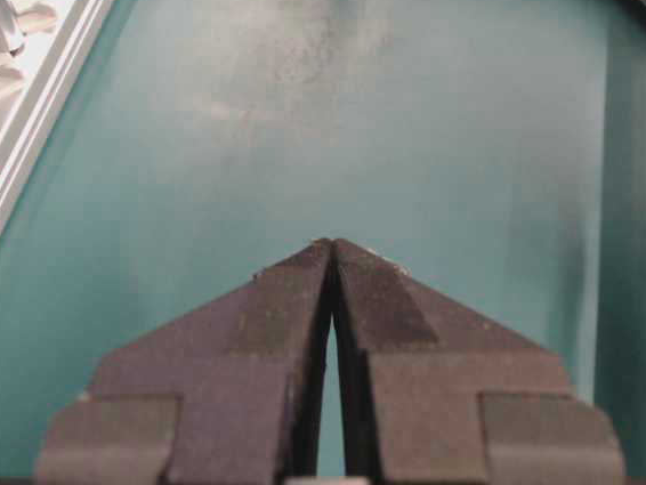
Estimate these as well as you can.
From where the picture was taken, pixel 73,436 is about 2.7 in away.
Between pixel 621,436 and pixel 235,331, the lens is nearest to pixel 235,331.
In the comparison between pixel 634,381 and pixel 549,73, the closer to the camera is pixel 634,381.
Measured in 3D, the distance from pixel 103,202 to pixel 166,259 is 1.3 in.
Pixel 166,259 appears at a camera distance of 10.1 in.
Looking through the camera, pixel 103,202 is about 10.5 in away.
The Euclidean distance from pixel 621,436 to pixel 634,381 measures 0.8 in.
